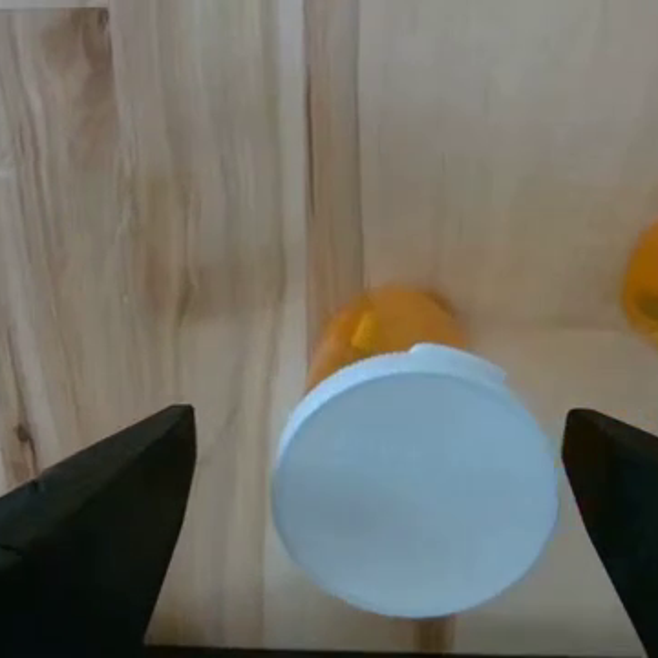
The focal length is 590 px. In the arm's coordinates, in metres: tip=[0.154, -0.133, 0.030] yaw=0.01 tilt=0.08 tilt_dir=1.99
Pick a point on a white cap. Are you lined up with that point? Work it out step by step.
White cap: at (417, 466)
Spot straight below the gripper: (392, 436)
Error right in the picture: about 0.002 m
Error up in the picture: about 0.007 m (measured parallel to the ground, though from here the point appears below the landing spot)
Picture right, in the arm's axes = (cos(yaw), sin(yaw)) = (cos(0.01), sin(0.01)) = (1.000, 0.010)
Picture up, in the arm's axes = (-sin(yaw), cos(yaw)) = (-0.010, 1.000)
Move = error right * picture right + error up * picture up = 0.002 * (1.000, 0.010) + 0.007 * (-0.010, 1.000) = (0.002, 0.007) m
Target = tip + move = (0.154, -0.133) + (0.002, 0.007) = (0.156, -0.126) m
Distance to move = sqrt(0.002^2 + 0.007^2) = 0.007 m
Lined up (within 0.02 m)? 0.007 < 0.02, so yes
